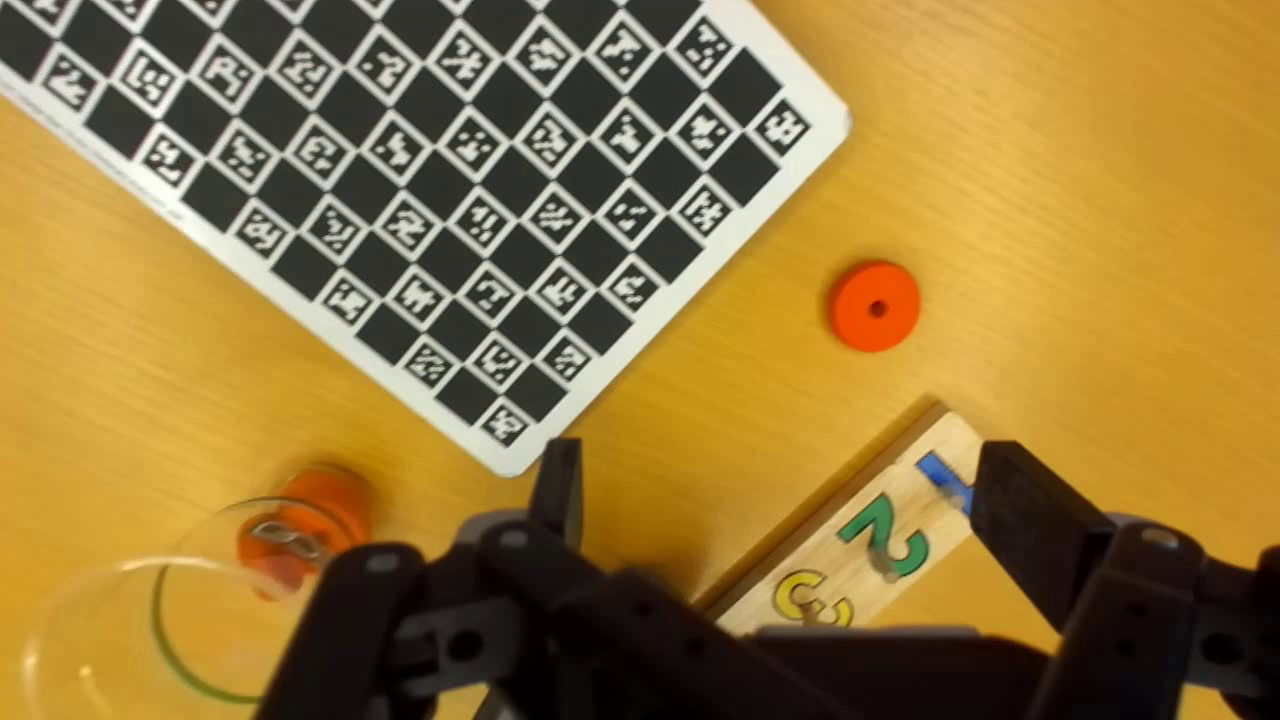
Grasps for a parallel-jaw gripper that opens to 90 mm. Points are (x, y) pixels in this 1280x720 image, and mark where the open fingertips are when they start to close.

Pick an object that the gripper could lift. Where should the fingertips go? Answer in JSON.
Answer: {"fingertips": [[826, 362], [914, 244]]}

